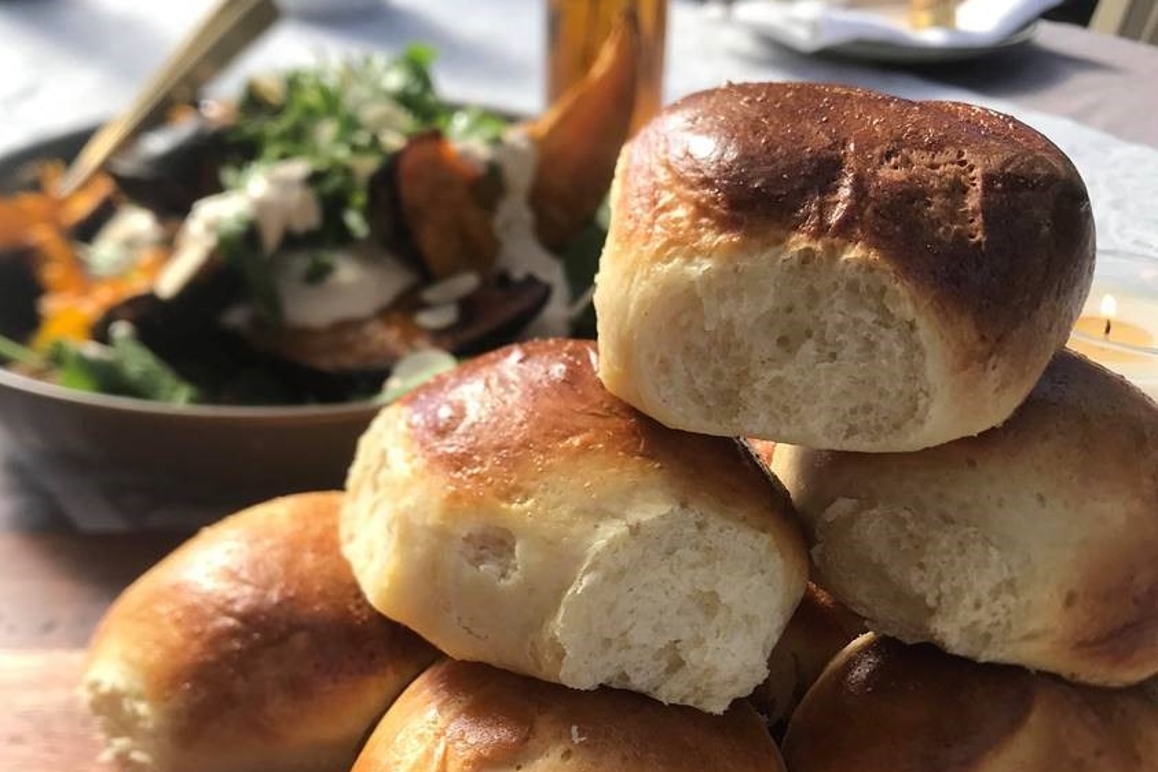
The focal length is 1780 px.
Are the camera and the roasted vegetable piece seen at (406, 336) more than 80 cm apart?
=> no
In terms of depth, which comes first from the camera: the spot at pixel (1142, 354) or the dinner roll seen at (839, 269)? Answer in a sentence.
=> That's the dinner roll seen at (839, 269).
How far off is the spot at pixel (933, 523) from whoever took this picture? Tell me briefly.
=> 29 cm from the camera.
Camera distance of the spot at pixel (293, 237)? Tell me briefly.
=> Roughly 53 cm.
Range to the spot at pixel (904, 535)? Answer in a sentence.
=> I'd say 30 cm.
Checking: how far is the spot at pixel (293, 237) from the dinner roll seen at (839, 269)? Tell me briefly.
=> Roughly 29 cm.
